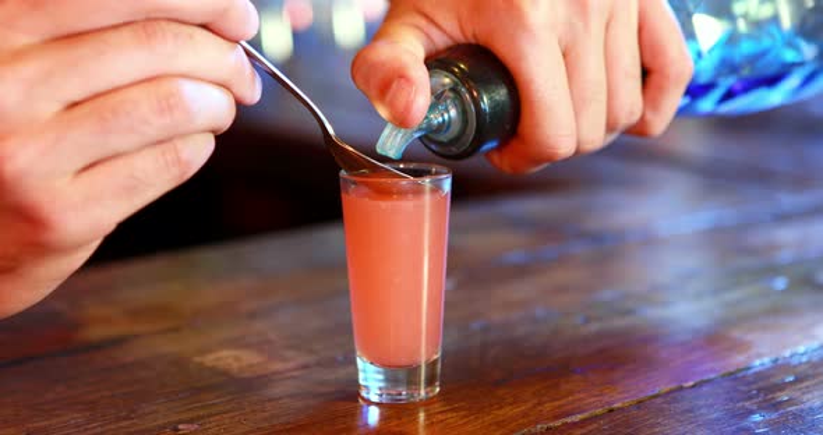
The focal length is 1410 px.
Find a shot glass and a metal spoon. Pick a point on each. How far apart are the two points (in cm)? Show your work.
Shot glass: at (396, 278), depth ≈ 54.2 cm
Metal spoon: at (328, 133), depth ≈ 55.0 cm
Offset in the image plane ≈ 6.2 cm
Depth offset = 55.0 - 54.2 = 0.8 cm
Total distance = √(offset in the image plane² + depth offset²) = √(6.2² + 0.8²) = 6.3 cm
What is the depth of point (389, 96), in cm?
53.7
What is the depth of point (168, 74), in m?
0.496
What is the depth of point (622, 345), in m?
0.623
